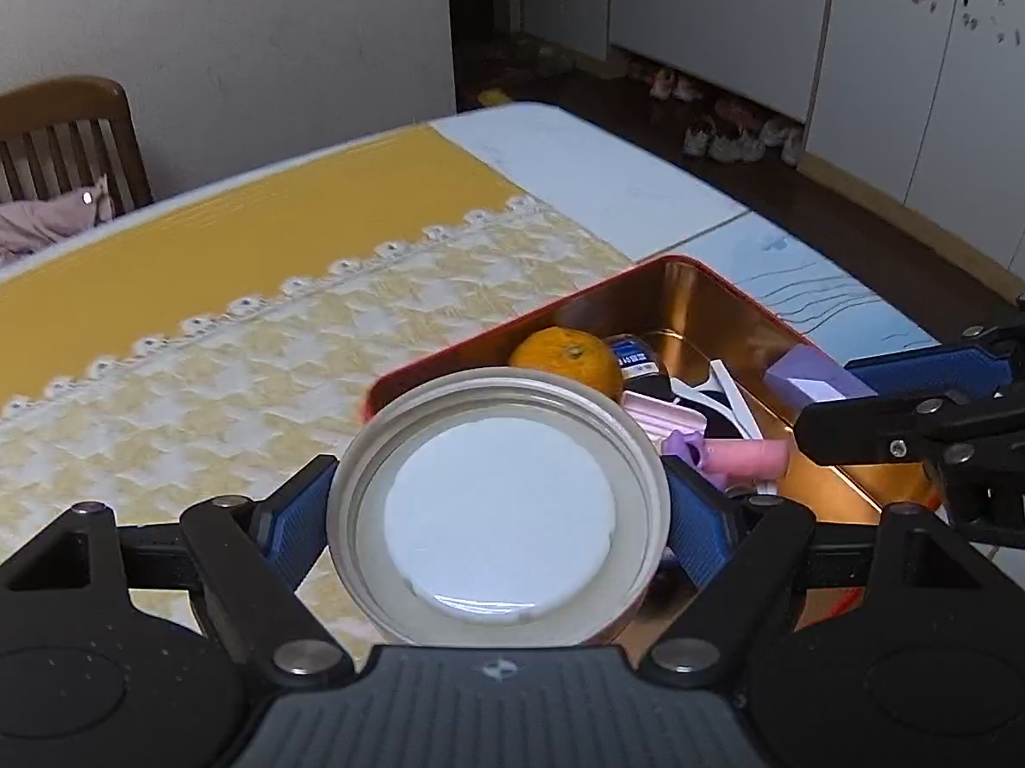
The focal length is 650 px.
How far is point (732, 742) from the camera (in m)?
0.046
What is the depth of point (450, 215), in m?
0.472
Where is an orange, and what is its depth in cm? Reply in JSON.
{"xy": [558, 350], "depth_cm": 27.7}
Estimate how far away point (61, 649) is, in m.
0.050
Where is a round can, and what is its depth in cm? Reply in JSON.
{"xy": [453, 401], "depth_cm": 15.6}
